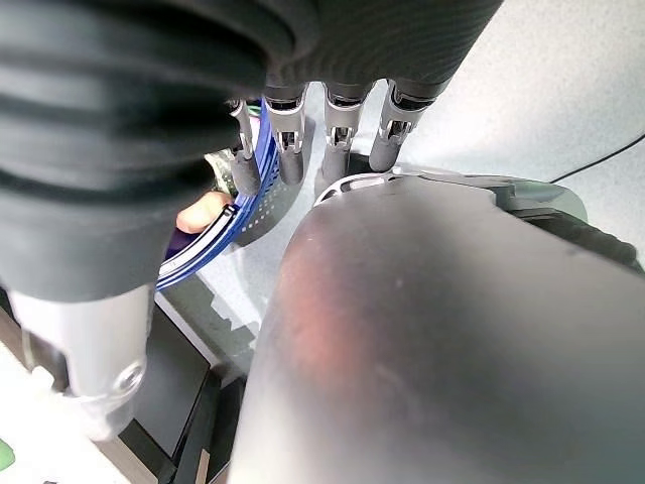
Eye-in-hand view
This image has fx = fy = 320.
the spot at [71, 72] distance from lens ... 1.4 in
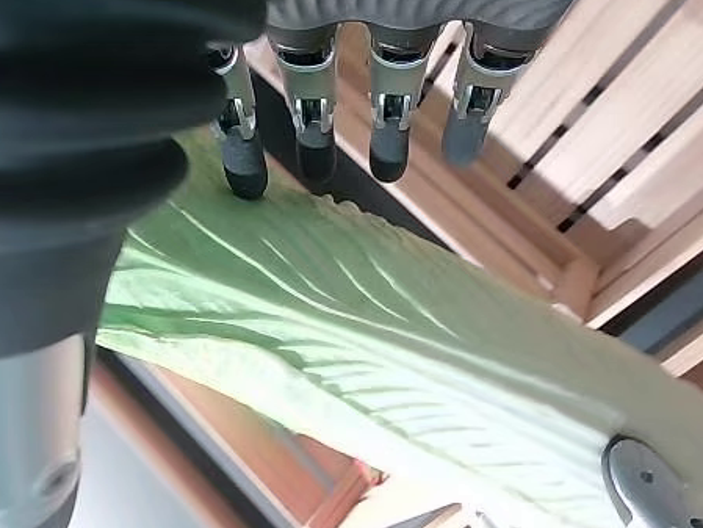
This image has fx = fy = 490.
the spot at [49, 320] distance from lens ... 2.5 in
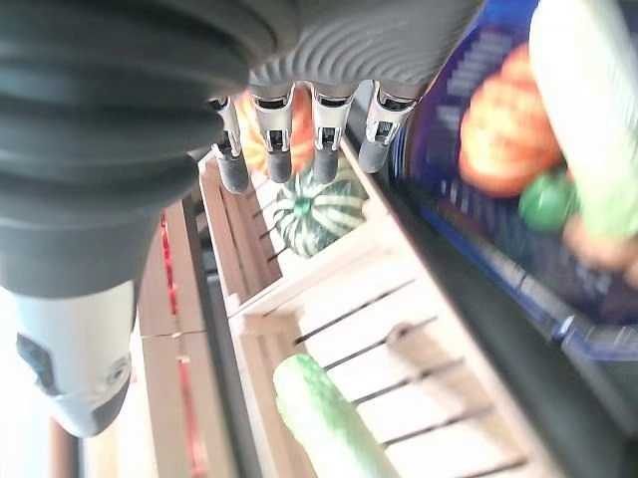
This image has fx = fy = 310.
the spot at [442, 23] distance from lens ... 2.7 in
